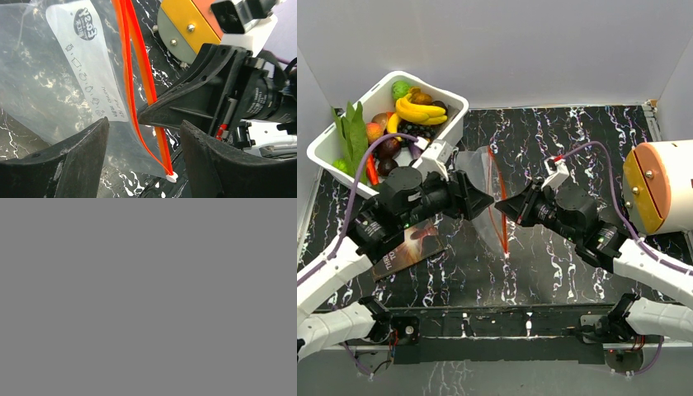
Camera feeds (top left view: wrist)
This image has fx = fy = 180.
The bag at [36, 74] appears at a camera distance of thirty-seven centimetres.
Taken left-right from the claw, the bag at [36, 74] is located twenty-three centimetres left.
